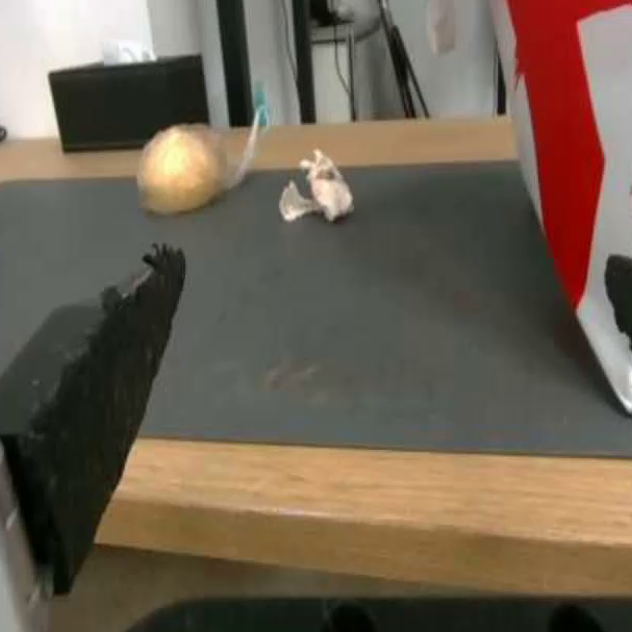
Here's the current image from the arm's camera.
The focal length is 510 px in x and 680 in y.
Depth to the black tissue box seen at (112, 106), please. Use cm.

77.2

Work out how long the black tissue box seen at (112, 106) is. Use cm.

22.6

